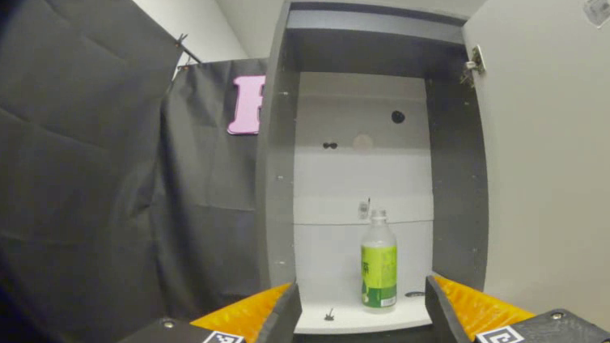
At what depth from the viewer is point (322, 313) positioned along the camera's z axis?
43.1 centimetres

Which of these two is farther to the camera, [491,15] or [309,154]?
[309,154]

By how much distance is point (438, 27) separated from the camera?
39.6cm

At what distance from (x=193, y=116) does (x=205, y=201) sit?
1.470ft

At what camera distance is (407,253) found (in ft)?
1.996

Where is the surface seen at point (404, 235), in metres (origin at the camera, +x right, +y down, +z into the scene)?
(0.247, 0.193, 0.615)

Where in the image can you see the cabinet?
(277,176)

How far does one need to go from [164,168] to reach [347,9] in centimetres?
99.0

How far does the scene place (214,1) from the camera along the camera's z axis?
6.055 feet

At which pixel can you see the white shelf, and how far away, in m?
[357, 318], 0.399 m

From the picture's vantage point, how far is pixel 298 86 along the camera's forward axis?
641 millimetres

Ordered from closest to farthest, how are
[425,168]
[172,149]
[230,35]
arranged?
[425,168] < [172,149] < [230,35]

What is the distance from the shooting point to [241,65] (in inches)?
47.42

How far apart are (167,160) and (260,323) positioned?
43.15 inches

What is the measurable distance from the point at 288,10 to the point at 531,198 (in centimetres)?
54.5

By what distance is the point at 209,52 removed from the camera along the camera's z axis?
197.4 centimetres

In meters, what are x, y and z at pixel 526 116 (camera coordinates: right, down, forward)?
(0.301, -0.079, 0.251)

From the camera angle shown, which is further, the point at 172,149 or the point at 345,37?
the point at 172,149

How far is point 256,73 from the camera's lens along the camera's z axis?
3.887ft
